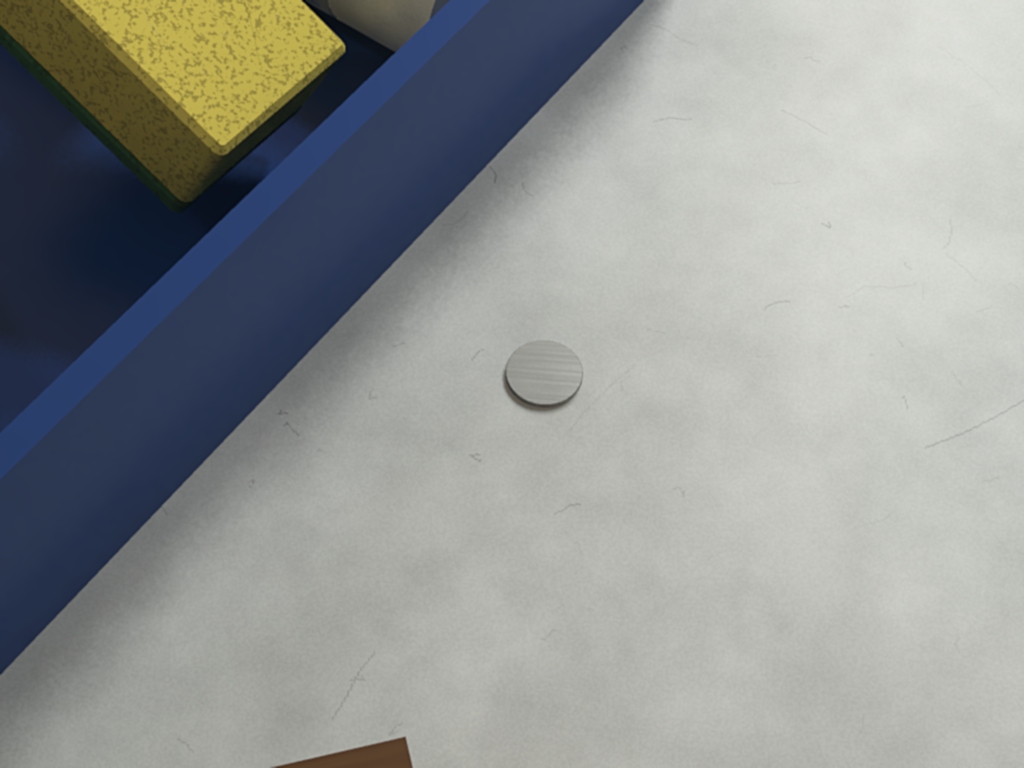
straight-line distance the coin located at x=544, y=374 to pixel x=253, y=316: 9.2 centimeters
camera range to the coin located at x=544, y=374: 53.1 centimeters
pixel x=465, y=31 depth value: 51.0 centimeters
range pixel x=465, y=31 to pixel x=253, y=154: 9.8 centimeters
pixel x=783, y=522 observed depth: 50.9 centimeters
